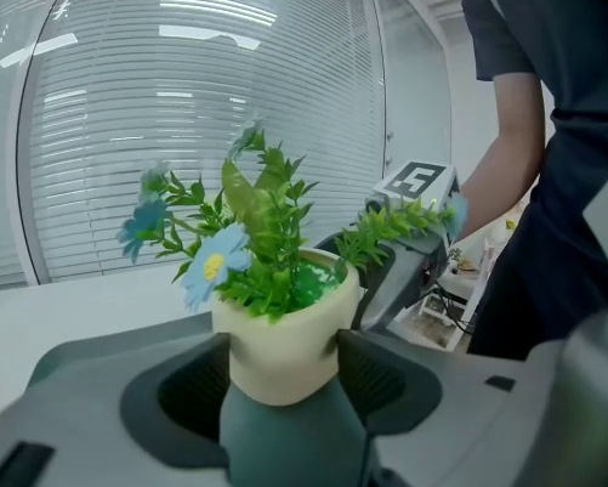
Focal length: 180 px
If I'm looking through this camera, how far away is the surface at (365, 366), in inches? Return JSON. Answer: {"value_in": 2.5}
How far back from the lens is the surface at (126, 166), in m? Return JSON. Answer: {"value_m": 0.255}
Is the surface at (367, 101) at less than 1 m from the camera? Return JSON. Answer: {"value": true}
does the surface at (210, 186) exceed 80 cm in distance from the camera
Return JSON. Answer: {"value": false}
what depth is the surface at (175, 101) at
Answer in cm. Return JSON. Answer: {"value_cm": 26.4}
